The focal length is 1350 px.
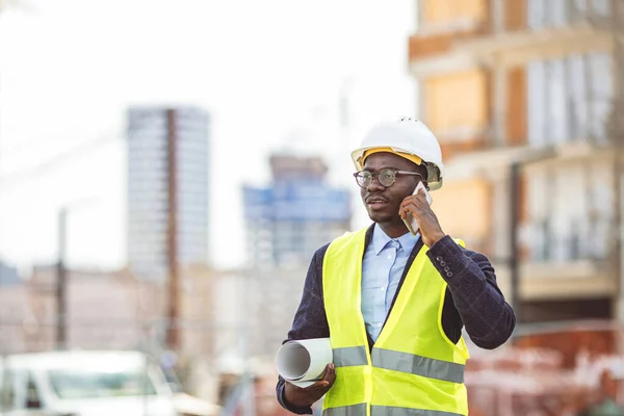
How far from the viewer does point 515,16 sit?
39281 mm

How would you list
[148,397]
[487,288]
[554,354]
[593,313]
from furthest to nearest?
[593,313] → [554,354] → [148,397] → [487,288]

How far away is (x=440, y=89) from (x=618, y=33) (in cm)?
650

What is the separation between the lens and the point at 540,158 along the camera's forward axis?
34938mm

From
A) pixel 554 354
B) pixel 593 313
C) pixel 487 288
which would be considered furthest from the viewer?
pixel 593 313

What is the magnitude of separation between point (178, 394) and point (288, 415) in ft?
8.52

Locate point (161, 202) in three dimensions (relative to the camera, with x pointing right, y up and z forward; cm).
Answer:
(-443, 17, 3988)

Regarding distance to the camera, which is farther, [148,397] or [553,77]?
[553,77]

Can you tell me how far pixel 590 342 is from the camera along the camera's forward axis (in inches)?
882

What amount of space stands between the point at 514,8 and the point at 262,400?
26.4 meters

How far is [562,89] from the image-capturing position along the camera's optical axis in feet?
127

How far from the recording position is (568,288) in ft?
124

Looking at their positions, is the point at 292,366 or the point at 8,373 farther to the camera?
the point at 8,373

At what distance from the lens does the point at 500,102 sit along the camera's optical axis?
1581 inches

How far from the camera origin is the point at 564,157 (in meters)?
37.7

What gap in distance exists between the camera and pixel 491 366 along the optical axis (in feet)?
59.9

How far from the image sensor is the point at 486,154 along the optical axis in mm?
39562

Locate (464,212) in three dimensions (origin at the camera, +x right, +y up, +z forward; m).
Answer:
(4.63, -0.14, 41.09)

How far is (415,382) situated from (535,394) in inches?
525

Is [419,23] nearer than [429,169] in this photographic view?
No

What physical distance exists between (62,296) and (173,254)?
3332 millimetres

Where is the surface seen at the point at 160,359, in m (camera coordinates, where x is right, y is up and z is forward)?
(-2.30, -2.30, 20.58)

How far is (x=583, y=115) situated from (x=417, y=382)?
117 feet
